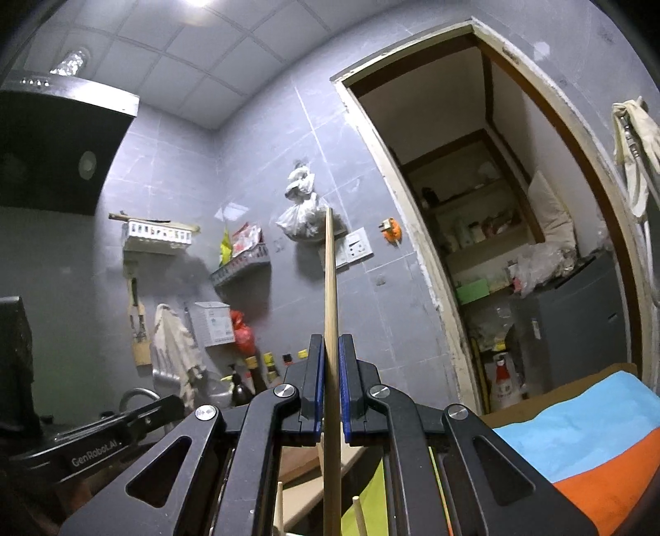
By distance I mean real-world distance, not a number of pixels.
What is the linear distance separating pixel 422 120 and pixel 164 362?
2.07 metres

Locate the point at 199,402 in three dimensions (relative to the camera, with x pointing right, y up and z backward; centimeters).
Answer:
(-43.2, -42.8, -69.9)

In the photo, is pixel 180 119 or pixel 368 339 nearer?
pixel 368 339

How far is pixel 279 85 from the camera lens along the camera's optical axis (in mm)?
1009

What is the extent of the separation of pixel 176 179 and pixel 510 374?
7.014ft

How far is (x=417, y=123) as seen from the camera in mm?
1599

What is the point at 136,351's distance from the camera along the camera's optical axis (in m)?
0.59

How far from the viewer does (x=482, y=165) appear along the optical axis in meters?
1.61

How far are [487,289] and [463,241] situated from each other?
0.43 metres

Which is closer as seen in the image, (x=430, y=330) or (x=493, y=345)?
(x=430, y=330)

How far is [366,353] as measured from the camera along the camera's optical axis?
73.6cm

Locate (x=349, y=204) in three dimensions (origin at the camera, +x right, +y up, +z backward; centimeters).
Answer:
(6.9, 22.7, -78.6)

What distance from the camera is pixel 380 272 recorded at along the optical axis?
0.73m

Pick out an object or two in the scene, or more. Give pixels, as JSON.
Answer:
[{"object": "wooden chopstick", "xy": [329, 289]}]

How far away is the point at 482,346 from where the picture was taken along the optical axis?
1568 millimetres

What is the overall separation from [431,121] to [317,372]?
6.905 ft

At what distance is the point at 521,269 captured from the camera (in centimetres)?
92.7

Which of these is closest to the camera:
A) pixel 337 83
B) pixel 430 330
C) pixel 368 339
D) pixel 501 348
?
pixel 430 330
